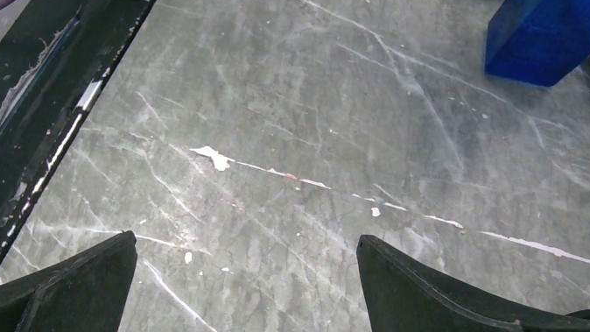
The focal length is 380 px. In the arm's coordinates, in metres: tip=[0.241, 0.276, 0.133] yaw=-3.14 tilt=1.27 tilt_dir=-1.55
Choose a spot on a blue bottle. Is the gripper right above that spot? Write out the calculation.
Blue bottle: at (552, 24)
Where the gripper would land: (259, 294)
Offset right in the image ≈ 0.213 m
Offset up in the image ≈ 0.180 m
Image right, in the arm's axes = (cos(yaw), sin(yaw)) = (cos(-3.14), sin(-3.14)) = (-1.000, -0.002)
Image up, in the arm's axes = (-sin(yaw), cos(yaw)) = (0.002, -1.000)
Move = offset right × image right + offset up × image up = 0.213 × (-1.000, -0.002) + 0.180 × (0.002, -1.000) = (-0.213, -0.180) m
Goal = tip + move = (0.241, 0.276) + (-0.213, -0.180) = (0.028, 0.096) m
Length of the move = √((-0.213)² + (-0.180)²) = 0.279 m
Lined up (within 0.02 m)? 0.279 ≥ 0.02, so no
